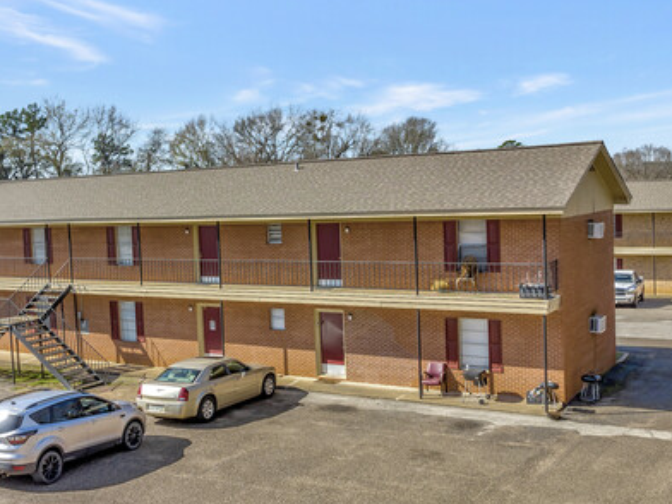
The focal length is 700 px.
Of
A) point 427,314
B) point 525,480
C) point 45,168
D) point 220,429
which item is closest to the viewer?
point 525,480

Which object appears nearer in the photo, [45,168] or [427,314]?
[427,314]

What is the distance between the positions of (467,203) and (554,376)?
4992mm

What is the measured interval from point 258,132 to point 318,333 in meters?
46.0

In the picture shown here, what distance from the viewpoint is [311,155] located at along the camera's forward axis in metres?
64.3

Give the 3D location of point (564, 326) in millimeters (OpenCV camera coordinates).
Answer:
(5854, 1909, 18321)

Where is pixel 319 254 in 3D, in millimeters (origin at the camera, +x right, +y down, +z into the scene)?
(-515, 76, 21480)

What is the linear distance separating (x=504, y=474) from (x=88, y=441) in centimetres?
821

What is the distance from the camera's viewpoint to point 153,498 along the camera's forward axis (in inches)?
487

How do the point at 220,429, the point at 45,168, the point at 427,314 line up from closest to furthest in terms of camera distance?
the point at 220,429 < the point at 427,314 < the point at 45,168

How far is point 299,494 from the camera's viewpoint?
12.5m

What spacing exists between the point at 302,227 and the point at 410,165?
3.87m

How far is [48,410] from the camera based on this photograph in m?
13.3

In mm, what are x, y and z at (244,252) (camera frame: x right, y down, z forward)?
(-2996, 25, 22568)

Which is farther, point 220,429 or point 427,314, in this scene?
point 427,314

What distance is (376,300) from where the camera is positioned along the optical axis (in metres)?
19.0

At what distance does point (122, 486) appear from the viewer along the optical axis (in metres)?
13.0

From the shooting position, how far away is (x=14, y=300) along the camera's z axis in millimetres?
26705

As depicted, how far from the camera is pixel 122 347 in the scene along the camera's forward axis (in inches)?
984

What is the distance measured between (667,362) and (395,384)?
9462mm

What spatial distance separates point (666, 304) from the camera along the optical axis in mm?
37093

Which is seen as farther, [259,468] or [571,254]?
[571,254]

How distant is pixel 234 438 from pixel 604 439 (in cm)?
812
